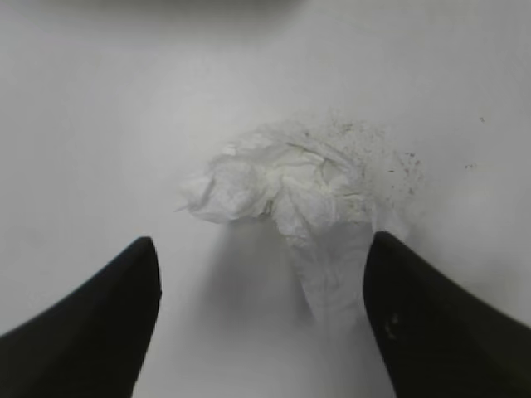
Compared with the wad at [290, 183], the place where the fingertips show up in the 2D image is lower.
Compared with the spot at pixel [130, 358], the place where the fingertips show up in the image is higher.
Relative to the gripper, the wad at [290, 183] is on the right.
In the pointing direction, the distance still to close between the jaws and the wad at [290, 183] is 5.5 cm.
